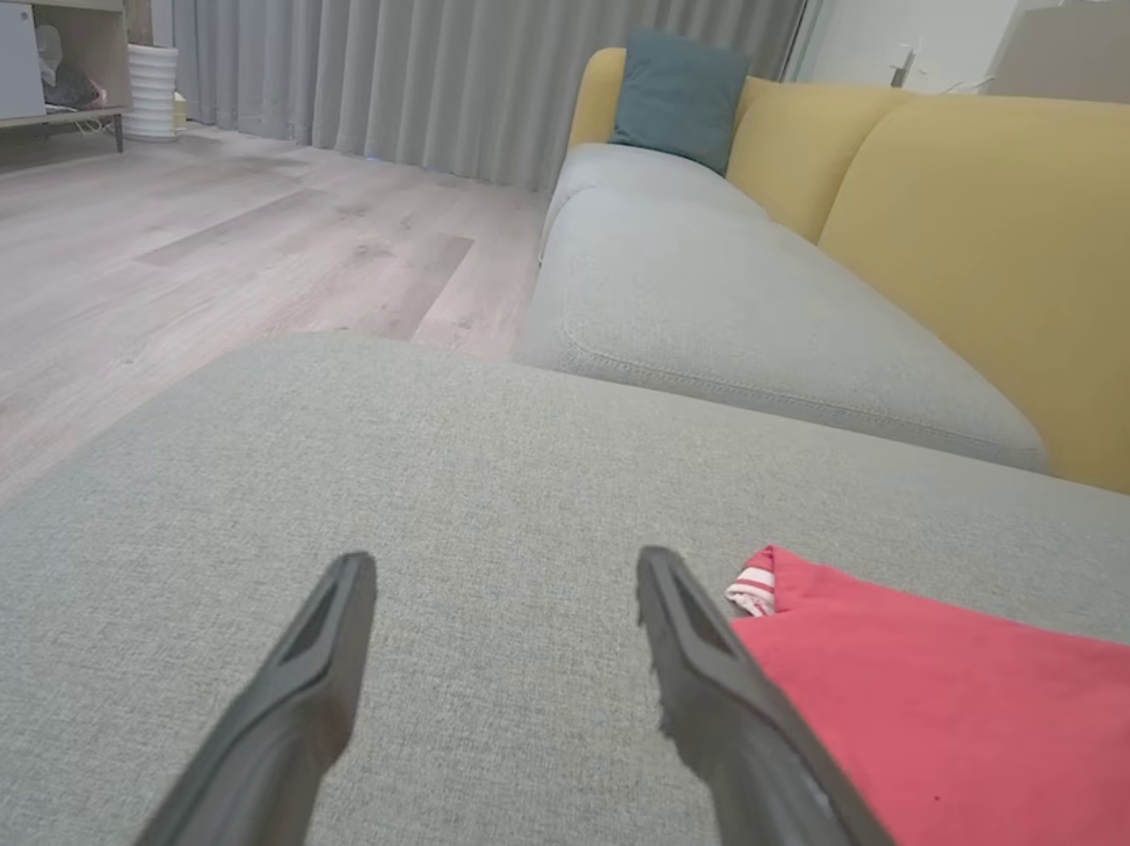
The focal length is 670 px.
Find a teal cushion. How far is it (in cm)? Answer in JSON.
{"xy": [685, 75], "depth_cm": 241.4}
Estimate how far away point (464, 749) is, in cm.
21.7
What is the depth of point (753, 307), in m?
0.756
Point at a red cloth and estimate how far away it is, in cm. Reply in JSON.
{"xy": [1047, 753], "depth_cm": 20.0}
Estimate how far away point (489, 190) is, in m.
3.289
